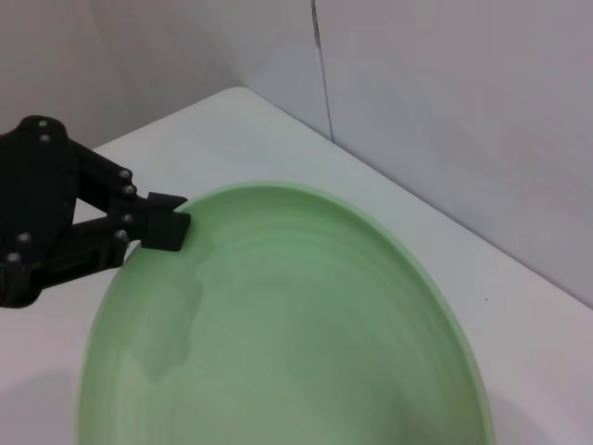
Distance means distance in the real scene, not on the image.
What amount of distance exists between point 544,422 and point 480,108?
0.750ft

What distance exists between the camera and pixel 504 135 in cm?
42.5

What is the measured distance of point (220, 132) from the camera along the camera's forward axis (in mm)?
709

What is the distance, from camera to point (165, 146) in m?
0.703

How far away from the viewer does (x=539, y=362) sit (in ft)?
1.370

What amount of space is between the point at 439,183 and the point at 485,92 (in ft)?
0.400

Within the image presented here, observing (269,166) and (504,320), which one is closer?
(504,320)

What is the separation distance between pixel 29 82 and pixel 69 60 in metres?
0.082

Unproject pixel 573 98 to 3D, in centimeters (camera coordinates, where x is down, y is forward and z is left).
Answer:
(-7.9, 36.0, -17.2)

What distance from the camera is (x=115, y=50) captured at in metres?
1.091

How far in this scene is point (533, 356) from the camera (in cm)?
42.1

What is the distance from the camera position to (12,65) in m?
0.995

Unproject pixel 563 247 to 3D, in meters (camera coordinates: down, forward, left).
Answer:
(0.019, 0.437, -0.201)

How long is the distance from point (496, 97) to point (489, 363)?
197 millimetres

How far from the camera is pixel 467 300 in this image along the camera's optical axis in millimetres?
467

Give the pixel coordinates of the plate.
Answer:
[279,324]

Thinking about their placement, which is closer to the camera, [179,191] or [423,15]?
[423,15]
